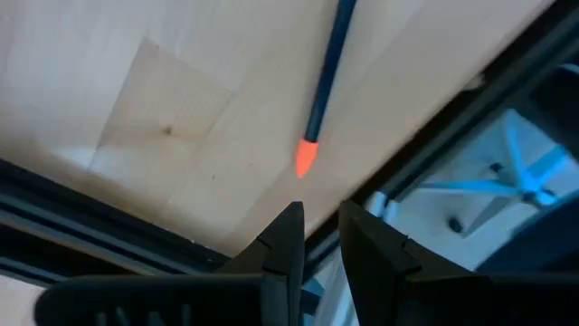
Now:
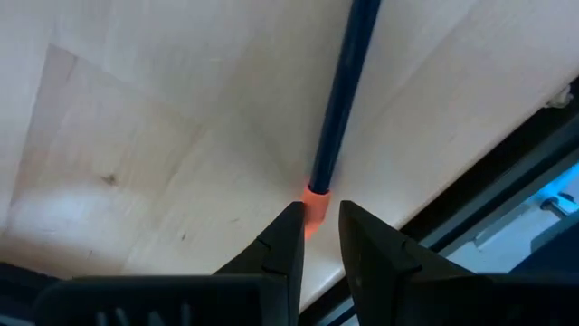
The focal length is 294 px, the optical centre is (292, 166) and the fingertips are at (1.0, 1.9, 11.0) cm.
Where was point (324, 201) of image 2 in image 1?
[314, 147]
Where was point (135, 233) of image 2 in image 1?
[178, 175]
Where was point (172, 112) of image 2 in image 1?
[214, 84]
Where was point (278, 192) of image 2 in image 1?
[282, 143]
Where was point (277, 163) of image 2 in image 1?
[282, 121]
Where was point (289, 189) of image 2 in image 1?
[290, 140]
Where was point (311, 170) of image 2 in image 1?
[306, 126]
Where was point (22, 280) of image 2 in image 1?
[97, 208]
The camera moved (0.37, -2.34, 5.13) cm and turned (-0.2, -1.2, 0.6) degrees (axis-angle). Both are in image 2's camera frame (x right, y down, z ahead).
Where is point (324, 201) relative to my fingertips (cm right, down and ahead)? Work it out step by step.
In image 1: (314, 147)
Lens distortion: small
With the camera's turn undone = (314, 147) rotated by (0.2, 1.2, -0.6) degrees = (320, 146)
Disparity in y = 146 - 201 = -55 px
Pixels from centre = 146 - 166 = -20 px
Depth = (focal length * move down - pixels from centre * move ahead) / disparity = (294 * (-2.34) - (-20) * 5.13) / (-55) = (-687.96 - (-102.6)) / (-55) = -585.36 / (-55) = 10.6 cm
Right of the camera = (x - centre x) * depth / focal length = (324 - 292) * 10.6 / 294 = 1.2 cm
Down from the camera = (y - centre y) * depth / focal length = (201 - 166) * 10.6 / 294 = 1.3 cm
From the fingertips = (right, down, depth) - fingertips = (1.2, 1.3, 10.6) - (1.0, 1.9, 11.0) = (0.2, -0.6, -0.4) cm
If I closed now, would that point be between the fingertips? yes
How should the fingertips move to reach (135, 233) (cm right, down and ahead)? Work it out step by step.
In image 1: (178, 175)
Lens distortion: small
With the camera's turn undone = (178, 175) rotated by (0.2, 1.2, -0.6) degrees = (185, 175)
Disparity in y = 175 - 233 = -58 px
Pixels from centre = 175 - 166 = 9 px
Depth = (focal length * move down - pixels from centre * move ahead) / disparity = (294 * (-2.34) - 9 * 5.13) / (-58) = (-687.96 - 46.17) / (-58) = -734.13 / (-58) = 12.7 cm
Right of the camera = (x - centre x) * depth / focal length = (135 - 292) * 12.7 / 294 = -6.8 cm
Down from the camera = (y - centre y) * depth / focal length = (233 - 166) * 12.7 / 294 = 2.9 cm
From the fingertips = (right, down, depth) - fingertips = (-6.8, 2.9, 12.7) - (1.0, 1.9, 11.0) = (-7.8, 1.0, 1.7) cm
If I closed now, would that point be between the fingertips? no
